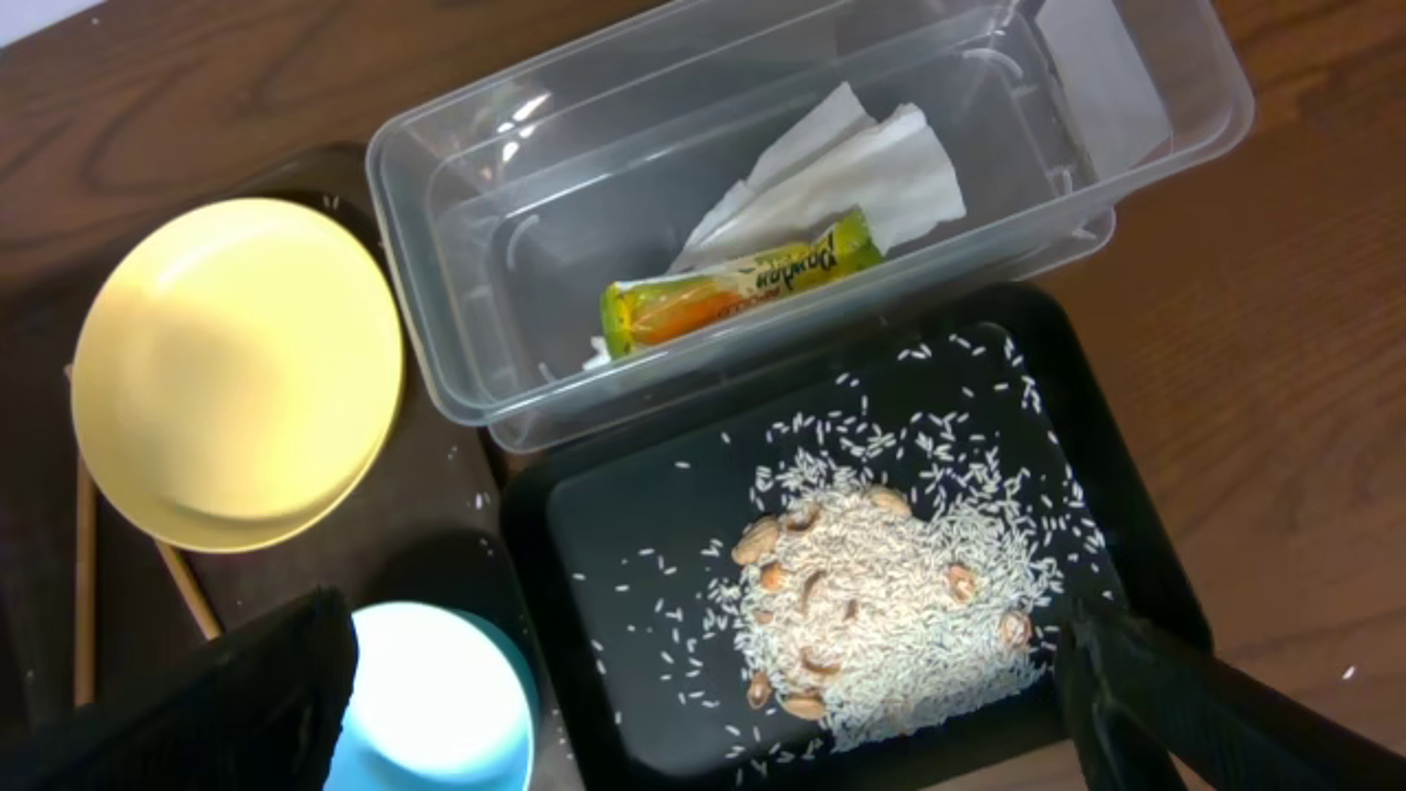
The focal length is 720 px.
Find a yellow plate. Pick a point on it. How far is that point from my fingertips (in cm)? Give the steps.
Where the fingertips would meet: pixel (695, 654), depth ≈ 9.5 cm
Yellow plate: pixel (236, 361), depth ≈ 38.7 cm
Forward = object depth - fingertip depth = 38.7 - 9.5 = 29.2 cm
Right of the fingertips ≈ -25.1 cm
Down from the fingertips ≈ -5.2 cm
Distance = sqrt(forward^2 + right^2 + down^2) = sqrt(29.2^2 + (-25.1)^2 + (-5.2)^2) = 38.9 cm
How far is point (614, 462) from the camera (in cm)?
35.7
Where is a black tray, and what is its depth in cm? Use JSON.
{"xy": [607, 502], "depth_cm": 35.5}
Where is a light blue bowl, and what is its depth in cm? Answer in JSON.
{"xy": [442, 710], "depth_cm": 35.0}
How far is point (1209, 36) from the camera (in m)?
0.268
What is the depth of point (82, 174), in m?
0.414
